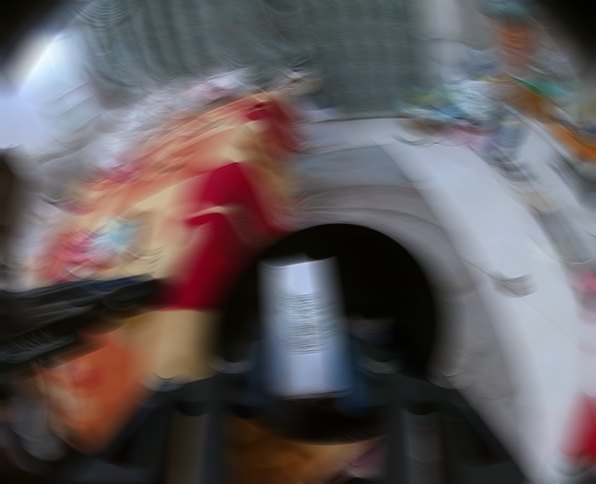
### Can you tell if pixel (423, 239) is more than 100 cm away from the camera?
Nope

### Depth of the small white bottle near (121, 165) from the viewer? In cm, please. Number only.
45.7

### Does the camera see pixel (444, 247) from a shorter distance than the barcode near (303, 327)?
Nope

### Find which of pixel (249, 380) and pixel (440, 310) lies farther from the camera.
pixel (440, 310)

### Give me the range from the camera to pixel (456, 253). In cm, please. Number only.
69.3

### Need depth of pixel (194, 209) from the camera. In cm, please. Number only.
27.7

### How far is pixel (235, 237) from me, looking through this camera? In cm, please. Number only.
26.6

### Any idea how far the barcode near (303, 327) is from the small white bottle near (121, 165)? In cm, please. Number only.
68.9

